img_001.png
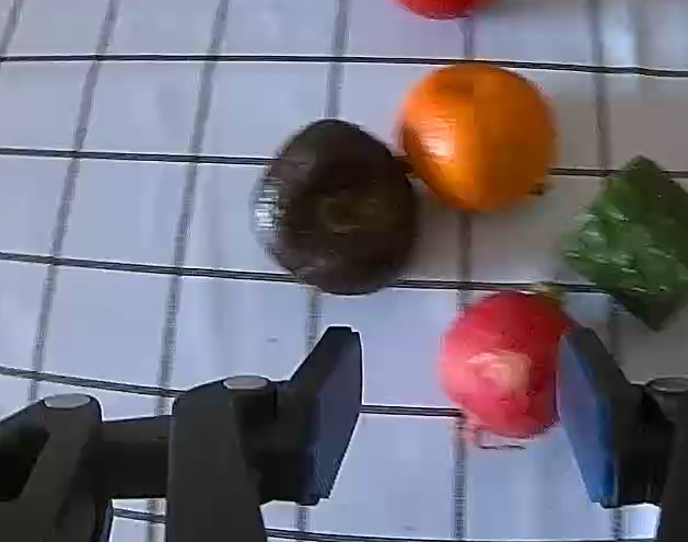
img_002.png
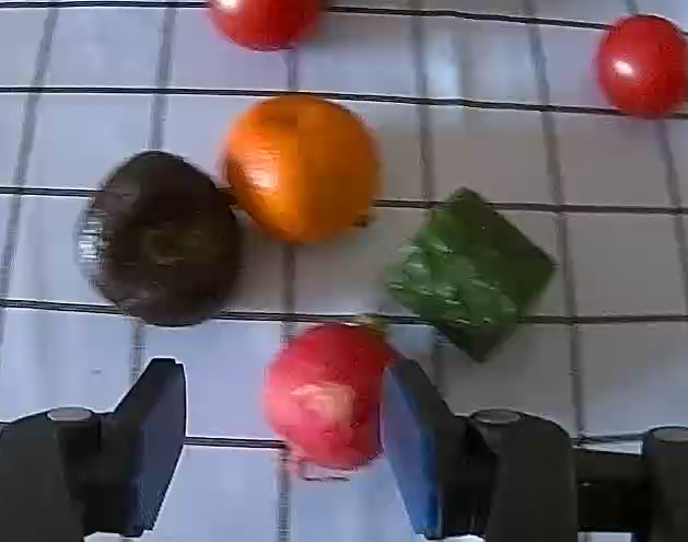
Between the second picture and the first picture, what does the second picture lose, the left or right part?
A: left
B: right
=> A
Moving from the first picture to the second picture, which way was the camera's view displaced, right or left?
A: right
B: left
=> A
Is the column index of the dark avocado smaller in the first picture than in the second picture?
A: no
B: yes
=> A
